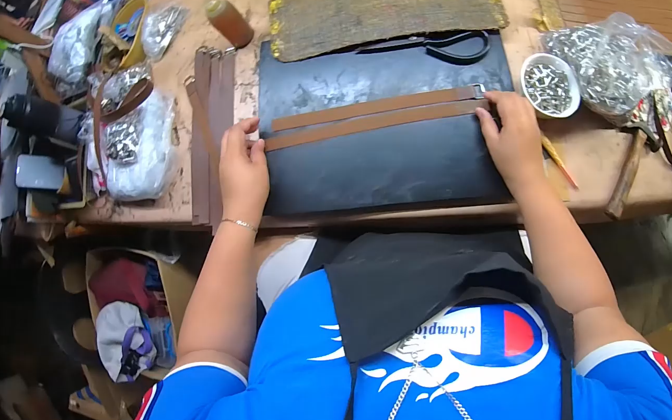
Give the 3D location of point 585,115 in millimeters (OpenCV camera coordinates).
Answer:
(427, -162, 414)

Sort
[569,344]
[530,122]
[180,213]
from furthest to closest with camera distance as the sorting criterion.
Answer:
1. [180,213]
2. [530,122]
3. [569,344]

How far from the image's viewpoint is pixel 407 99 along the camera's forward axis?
1.453 ft

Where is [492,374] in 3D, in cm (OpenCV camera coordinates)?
(10.9, 12.2, 19.1)

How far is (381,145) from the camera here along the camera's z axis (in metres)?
0.448

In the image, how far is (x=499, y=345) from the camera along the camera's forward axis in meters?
0.208

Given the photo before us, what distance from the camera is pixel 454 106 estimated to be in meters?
0.429

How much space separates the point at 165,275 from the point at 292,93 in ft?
1.649

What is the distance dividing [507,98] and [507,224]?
0.656 ft

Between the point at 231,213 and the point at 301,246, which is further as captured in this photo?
the point at 301,246

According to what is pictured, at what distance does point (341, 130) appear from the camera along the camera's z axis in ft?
1.511

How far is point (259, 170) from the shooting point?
42.1 cm

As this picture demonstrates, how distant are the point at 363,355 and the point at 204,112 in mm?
484

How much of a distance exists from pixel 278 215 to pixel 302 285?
21.0 cm

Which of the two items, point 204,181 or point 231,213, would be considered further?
point 204,181

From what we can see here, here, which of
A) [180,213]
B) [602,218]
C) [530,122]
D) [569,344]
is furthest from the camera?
[180,213]

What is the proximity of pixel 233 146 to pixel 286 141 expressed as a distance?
0.094 meters

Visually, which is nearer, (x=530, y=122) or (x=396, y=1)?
(x=530, y=122)

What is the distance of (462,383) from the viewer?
0.195 m

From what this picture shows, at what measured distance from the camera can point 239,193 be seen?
404 millimetres

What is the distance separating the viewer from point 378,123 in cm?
45.0

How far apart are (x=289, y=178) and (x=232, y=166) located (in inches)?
3.82

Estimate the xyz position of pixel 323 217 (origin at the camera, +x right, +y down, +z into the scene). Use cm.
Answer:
(-2.0, 1.2, 49.0)
